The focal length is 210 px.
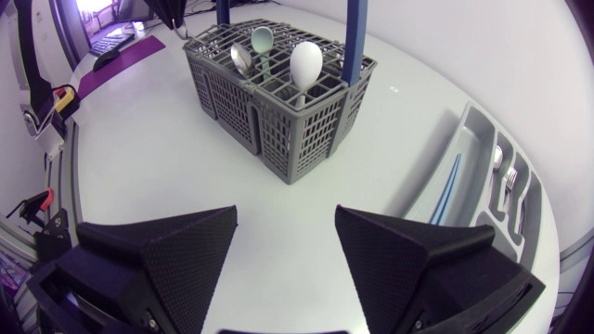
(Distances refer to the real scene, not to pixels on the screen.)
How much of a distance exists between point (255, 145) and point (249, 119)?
0.142 feet

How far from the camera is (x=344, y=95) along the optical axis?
18.4 centimetres

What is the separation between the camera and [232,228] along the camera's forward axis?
0.348ft

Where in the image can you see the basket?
(277, 102)

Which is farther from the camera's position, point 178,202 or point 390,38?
point 390,38

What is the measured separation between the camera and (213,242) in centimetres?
8.2

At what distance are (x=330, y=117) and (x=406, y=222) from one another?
148 mm

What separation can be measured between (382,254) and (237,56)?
18.0 cm

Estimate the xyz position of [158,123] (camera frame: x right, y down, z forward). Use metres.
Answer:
(-0.226, -0.057, 0.314)

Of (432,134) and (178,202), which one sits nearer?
(178,202)

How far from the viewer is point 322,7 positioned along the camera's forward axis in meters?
0.670

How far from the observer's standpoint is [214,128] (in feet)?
1.010

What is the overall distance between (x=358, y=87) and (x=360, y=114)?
0.139 meters

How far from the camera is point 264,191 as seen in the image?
249 millimetres

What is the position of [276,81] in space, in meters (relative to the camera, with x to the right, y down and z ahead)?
(-0.011, -0.067, 0.180)

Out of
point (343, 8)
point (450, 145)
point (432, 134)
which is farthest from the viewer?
point (343, 8)

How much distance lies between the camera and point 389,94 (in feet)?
1.262

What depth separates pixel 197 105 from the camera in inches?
13.44
